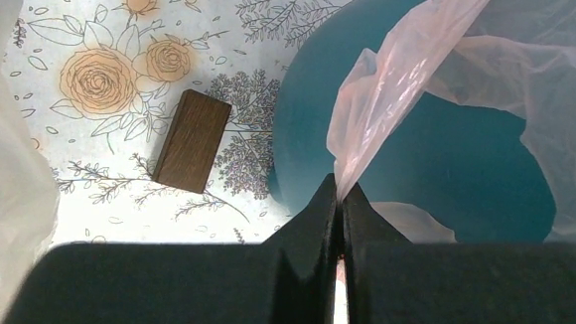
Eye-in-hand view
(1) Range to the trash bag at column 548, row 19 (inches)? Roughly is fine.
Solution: About 6 inches.
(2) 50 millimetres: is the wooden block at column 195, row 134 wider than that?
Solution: No
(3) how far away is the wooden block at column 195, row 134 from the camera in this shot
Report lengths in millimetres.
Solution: 263 millimetres.
